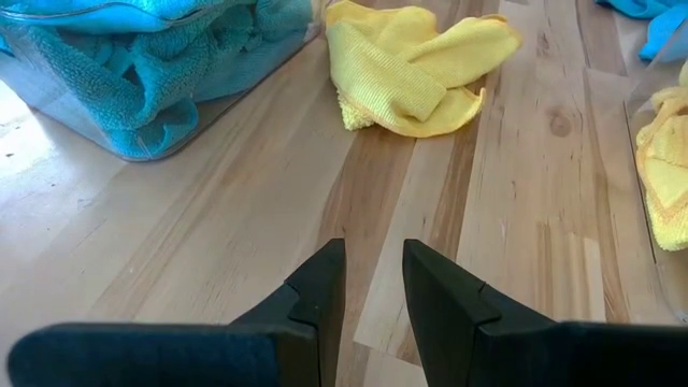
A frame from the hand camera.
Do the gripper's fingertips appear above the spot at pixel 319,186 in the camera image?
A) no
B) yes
A
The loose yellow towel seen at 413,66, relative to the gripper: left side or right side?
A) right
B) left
A
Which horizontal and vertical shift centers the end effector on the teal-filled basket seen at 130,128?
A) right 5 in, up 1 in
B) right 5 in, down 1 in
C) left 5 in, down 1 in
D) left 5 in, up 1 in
D
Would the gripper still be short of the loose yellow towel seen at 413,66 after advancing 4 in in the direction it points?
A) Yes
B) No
A
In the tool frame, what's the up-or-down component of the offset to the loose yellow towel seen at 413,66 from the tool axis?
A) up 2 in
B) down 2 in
A
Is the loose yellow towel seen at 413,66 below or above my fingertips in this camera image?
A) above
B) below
A
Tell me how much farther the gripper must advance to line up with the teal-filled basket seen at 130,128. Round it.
4 in.
